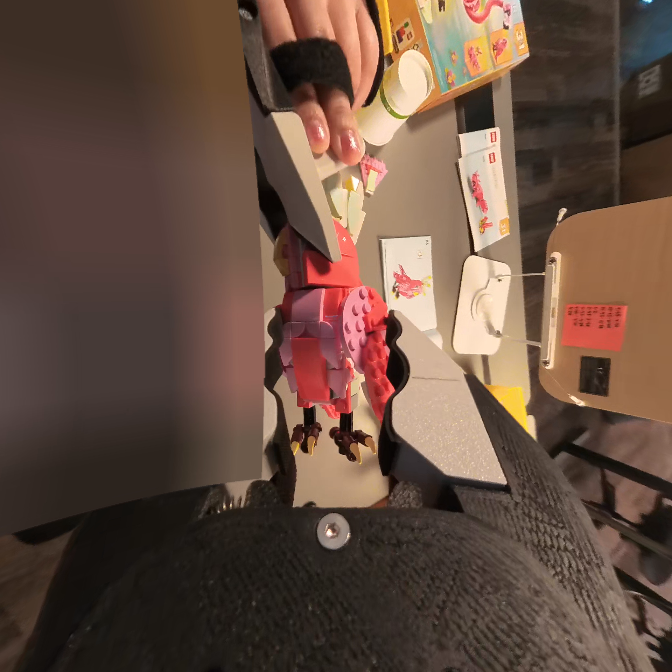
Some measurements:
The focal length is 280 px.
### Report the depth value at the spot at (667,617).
~296.8 centimeters

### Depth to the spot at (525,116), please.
~161.1 centimeters

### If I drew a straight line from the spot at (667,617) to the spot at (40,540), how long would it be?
~538.7 centimeters

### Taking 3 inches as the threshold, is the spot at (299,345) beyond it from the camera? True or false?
True

